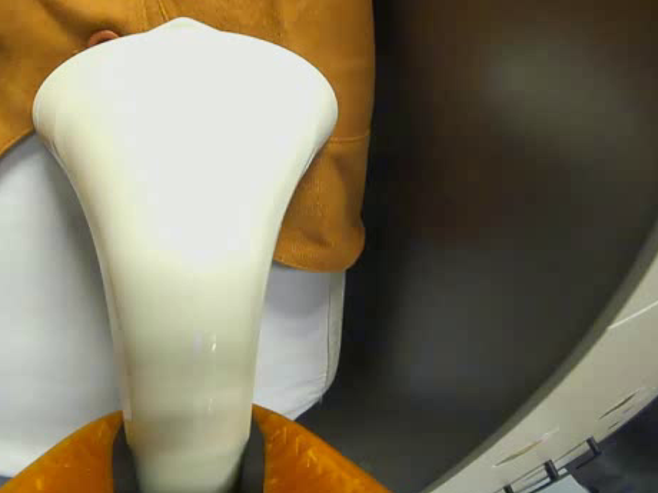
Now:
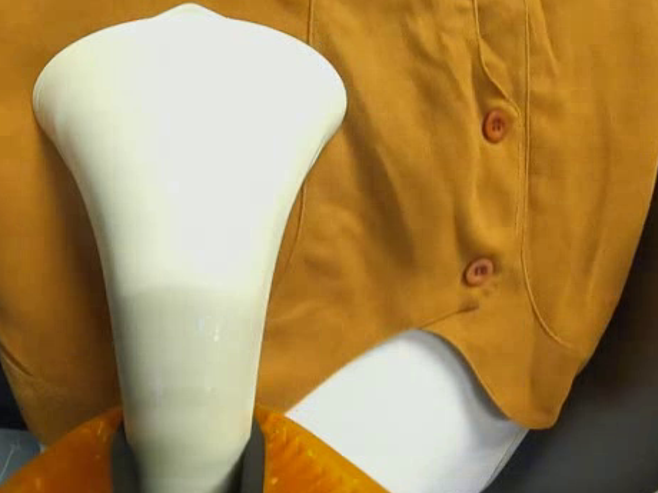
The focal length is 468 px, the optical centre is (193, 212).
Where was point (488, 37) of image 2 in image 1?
out of view
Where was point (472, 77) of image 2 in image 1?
out of view
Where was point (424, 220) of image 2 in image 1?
out of view
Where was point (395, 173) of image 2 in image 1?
out of view
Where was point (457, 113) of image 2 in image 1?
out of view
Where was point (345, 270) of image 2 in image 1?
out of view
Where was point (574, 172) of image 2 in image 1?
out of view
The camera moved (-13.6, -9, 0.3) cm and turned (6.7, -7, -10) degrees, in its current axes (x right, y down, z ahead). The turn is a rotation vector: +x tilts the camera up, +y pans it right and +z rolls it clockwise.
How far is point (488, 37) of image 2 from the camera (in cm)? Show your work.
Match in image 1: out of view, so can't triangulate
Depth by eye ≈ 15.3 cm
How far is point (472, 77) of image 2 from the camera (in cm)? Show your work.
Match in image 1: out of view, so can't triangulate
Depth by eye ≈ 15.9 cm
